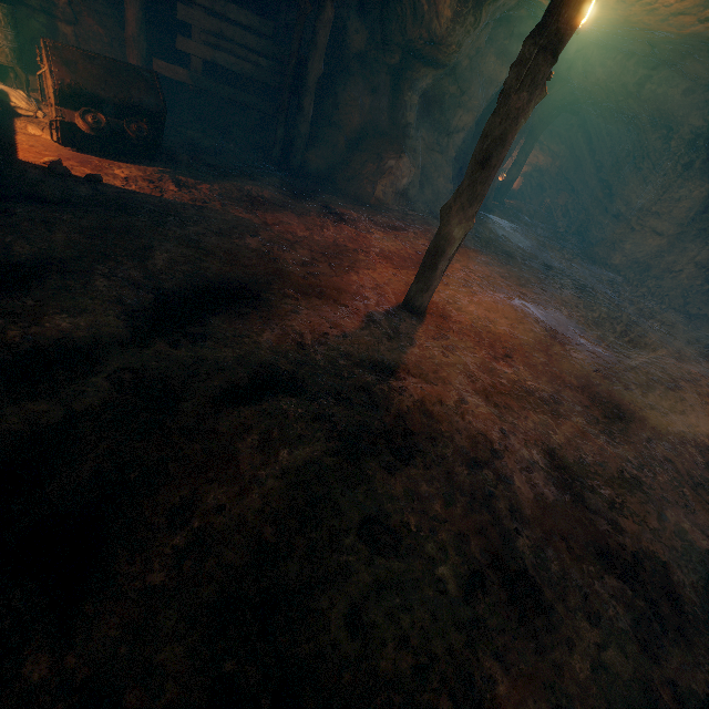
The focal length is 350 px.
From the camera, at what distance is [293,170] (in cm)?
866

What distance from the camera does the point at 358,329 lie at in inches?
170

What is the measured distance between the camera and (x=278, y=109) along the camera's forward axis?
793 centimetres

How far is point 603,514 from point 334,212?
6.66 m

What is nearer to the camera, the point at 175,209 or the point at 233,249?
the point at 233,249

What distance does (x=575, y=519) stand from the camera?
304 cm

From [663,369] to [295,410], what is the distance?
22.5 feet

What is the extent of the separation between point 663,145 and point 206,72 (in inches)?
604

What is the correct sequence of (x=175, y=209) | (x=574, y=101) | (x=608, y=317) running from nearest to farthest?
(x=175, y=209), (x=608, y=317), (x=574, y=101)

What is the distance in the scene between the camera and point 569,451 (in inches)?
150

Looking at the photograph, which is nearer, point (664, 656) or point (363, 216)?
point (664, 656)

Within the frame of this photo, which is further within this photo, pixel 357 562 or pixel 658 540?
pixel 658 540

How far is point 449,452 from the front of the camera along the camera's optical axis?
307 cm

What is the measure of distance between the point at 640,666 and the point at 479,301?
4823 millimetres

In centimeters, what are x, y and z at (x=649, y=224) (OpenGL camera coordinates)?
(969, 427, -1163)

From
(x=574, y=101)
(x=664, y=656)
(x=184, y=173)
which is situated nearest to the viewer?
(x=664, y=656)

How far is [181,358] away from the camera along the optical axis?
3.03 metres

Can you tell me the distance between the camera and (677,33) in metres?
6.26

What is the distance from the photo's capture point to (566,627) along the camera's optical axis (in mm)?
2295

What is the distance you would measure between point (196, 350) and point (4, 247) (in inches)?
77.9

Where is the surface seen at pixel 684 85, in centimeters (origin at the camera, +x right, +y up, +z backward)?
(923, 752, -993)

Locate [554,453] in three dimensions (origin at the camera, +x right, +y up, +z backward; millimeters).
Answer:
(2098, -1040, -3719)

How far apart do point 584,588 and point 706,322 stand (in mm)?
13253
